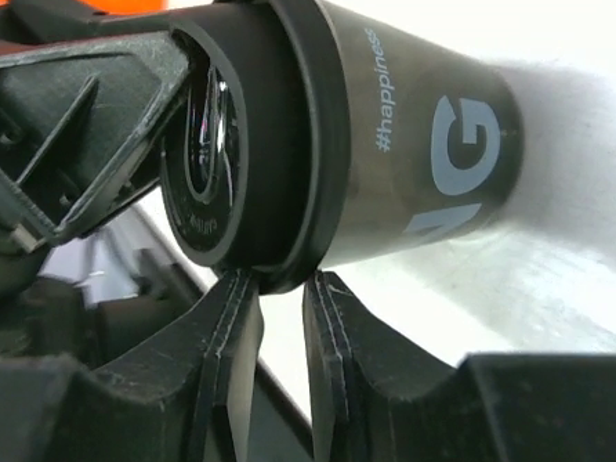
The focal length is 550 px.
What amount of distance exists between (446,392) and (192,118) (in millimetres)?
128

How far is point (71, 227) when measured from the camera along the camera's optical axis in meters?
0.179

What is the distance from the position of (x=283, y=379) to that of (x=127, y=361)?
0.242 metres

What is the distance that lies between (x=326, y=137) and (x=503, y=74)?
102 mm

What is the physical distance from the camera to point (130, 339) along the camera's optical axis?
1.349 ft

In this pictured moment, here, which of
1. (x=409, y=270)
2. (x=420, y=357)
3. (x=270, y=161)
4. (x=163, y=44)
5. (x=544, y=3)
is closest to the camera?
(x=420, y=357)

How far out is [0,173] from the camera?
173 mm

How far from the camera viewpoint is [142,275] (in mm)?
477

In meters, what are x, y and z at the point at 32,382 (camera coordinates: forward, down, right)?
(0.032, 0.009, -0.017)

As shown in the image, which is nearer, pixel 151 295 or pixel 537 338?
pixel 537 338

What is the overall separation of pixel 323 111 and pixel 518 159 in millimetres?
91

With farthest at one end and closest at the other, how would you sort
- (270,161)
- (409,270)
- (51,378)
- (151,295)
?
(151,295) → (409,270) → (270,161) → (51,378)

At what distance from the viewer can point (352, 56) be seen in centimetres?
12.0

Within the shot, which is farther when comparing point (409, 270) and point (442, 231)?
point (409, 270)

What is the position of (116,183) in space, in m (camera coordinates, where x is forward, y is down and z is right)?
(0.176, -0.016, -0.063)

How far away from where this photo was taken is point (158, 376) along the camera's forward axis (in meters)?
0.075

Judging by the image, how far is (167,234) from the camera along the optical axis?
44.7 centimetres

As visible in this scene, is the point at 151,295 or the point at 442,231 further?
the point at 151,295

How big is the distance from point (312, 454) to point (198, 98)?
0.217m

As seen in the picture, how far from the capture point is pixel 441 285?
21.6cm

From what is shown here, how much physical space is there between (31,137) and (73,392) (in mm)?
165

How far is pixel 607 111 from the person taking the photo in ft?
0.521

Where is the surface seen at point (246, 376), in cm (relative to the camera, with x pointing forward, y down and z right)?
(12.8, 3.3, -1.4)
